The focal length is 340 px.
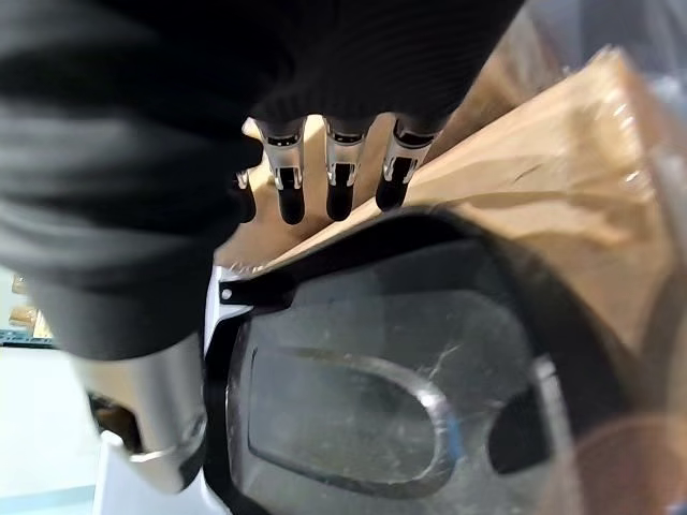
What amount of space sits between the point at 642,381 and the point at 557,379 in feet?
0.147

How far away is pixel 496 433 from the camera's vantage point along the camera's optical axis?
12.0 cm

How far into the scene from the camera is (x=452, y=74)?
0.243 feet

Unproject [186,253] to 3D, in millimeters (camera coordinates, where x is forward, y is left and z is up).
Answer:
(56, 23, 3)

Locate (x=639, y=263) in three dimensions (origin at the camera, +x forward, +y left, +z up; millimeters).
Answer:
(133, -123, 4)

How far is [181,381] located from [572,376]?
0.351 ft

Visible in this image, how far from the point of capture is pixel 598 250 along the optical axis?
0.141m

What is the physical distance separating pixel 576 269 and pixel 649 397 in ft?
0.173

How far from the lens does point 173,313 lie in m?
0.061

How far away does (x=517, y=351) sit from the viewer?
0.121 meters

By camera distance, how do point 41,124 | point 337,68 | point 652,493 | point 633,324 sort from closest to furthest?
1. point 41,124
2. point 337,68
3. point 652,493
4. point 633,324

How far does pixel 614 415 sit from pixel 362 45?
125 millimetres

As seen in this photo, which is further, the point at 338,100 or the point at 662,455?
the point at 662,455

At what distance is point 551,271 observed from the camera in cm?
12.1

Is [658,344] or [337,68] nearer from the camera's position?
[337,68]

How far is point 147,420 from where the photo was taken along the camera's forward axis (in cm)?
7.0

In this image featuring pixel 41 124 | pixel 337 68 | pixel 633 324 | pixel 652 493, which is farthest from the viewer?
pixel 633 324

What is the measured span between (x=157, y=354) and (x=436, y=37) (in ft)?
0.255

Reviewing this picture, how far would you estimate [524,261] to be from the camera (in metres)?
0.118

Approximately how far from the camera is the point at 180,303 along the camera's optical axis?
6.1 centimetres

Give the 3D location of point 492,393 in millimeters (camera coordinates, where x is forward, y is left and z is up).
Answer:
(124, -60, -44)

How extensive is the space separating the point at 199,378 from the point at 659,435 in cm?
13.9

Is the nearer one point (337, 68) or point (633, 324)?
point (337, 68)
